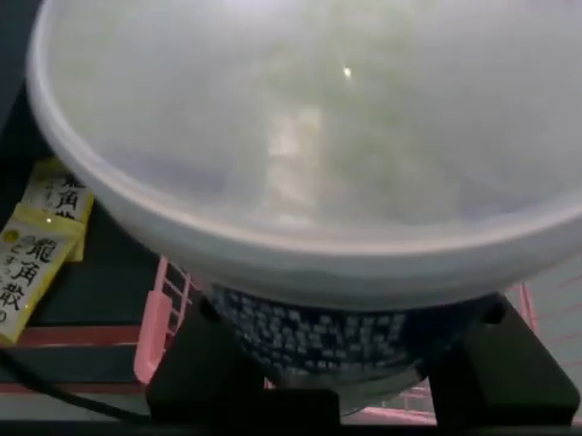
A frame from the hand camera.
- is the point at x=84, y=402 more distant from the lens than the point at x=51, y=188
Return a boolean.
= True
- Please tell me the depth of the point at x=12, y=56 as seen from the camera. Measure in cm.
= 23.8
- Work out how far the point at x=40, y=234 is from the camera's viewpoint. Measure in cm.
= 63.3
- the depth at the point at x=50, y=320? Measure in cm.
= 59.2
